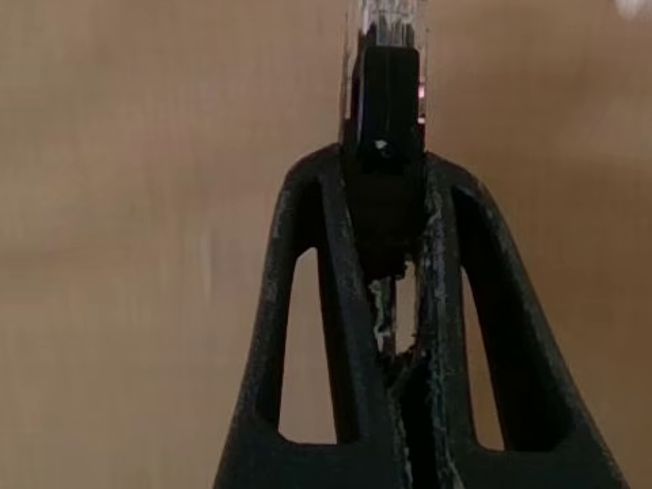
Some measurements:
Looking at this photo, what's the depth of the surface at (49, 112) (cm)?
Approximately 14.4 centimetres

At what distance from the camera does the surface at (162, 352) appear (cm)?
Approximately 13.5 centimetres

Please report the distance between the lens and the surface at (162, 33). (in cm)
Approximately 15.0 centimetres

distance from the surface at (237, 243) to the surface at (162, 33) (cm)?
Approximately 4.0 centimetres

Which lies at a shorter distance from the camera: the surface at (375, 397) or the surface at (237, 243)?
The surface at (375, 397)

